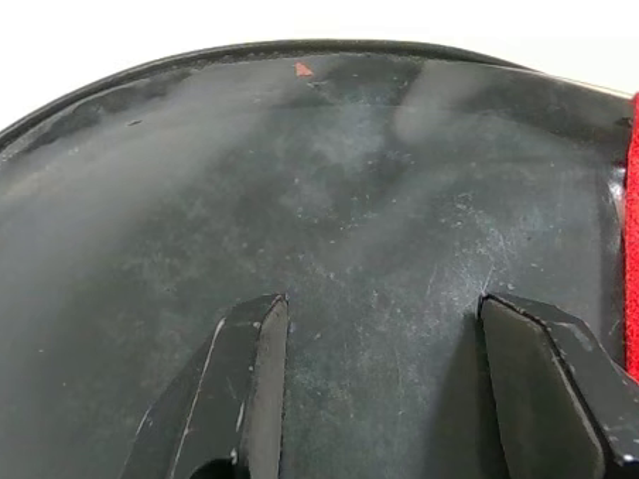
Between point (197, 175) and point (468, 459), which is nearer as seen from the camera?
point (468, 459)

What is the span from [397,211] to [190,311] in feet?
0.172

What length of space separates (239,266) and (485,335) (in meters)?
0.056

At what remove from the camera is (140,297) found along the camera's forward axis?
0.125m

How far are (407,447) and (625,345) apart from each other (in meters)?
0.046

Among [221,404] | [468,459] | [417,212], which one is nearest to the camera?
[221,404]

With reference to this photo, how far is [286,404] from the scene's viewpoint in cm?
10.6

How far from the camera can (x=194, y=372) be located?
76 mm

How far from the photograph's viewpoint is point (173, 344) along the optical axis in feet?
0.383

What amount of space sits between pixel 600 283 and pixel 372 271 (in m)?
0.047

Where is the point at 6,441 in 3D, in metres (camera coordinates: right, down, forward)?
(-0.062, 0.040, 0.110)

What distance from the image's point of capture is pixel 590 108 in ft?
0.447

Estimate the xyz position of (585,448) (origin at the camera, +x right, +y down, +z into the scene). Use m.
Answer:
(0.032, 0.025, 0.063)

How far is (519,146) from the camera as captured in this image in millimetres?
137

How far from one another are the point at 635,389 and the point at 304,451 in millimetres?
57

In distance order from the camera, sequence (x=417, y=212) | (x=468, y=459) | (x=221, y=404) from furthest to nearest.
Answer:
1. (x=417, y=212)
2. (x=468, y=459)
3. (x=221, y=404)

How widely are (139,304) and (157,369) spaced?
0.018 m

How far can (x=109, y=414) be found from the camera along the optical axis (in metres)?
0.109

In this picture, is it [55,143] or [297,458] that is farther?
[55,143]

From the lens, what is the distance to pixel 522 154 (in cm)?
13.5

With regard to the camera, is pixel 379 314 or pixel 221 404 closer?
pixel 221 404

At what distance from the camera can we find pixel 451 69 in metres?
0.153

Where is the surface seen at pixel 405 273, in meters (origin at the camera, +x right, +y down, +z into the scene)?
(0.019, 0.007, 0.121)
